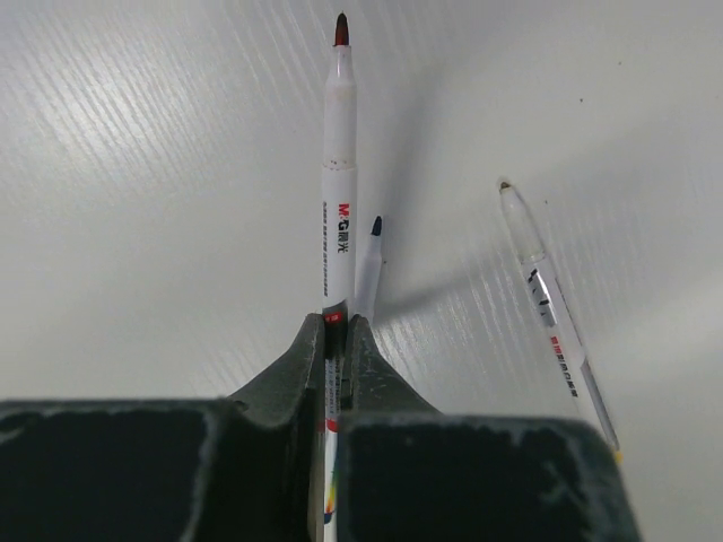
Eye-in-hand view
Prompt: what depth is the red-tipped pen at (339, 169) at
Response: roughly 0.124 m

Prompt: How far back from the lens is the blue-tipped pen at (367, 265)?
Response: roughly 0.168 m

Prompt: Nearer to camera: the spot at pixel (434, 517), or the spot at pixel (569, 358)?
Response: the spot at pixel (434, 517)

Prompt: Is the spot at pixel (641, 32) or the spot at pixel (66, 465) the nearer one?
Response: the spot at pixel (66, 465)

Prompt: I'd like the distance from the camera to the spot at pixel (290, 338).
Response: roughly 0.175 m

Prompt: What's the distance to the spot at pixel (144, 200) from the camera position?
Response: roughly 0.160 m

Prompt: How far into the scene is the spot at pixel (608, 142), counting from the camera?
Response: roughly 0.158 m

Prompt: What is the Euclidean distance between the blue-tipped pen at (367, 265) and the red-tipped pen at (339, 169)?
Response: roughly 0.052 m

